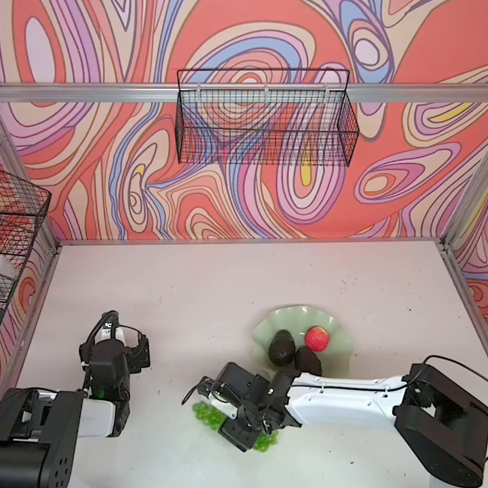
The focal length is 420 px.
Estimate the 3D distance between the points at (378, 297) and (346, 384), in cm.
60.2
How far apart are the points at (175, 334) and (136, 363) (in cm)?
18.8
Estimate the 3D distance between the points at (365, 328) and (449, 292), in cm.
27.9
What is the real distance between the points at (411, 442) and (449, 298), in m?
0.763
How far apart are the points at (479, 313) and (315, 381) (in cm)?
77.1
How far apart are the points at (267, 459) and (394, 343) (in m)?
0.428
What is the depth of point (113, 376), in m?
0.726
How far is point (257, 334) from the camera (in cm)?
98.1
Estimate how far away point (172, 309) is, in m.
1.106
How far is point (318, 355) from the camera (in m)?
0.973
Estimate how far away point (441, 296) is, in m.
1.125
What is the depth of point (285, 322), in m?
1.003
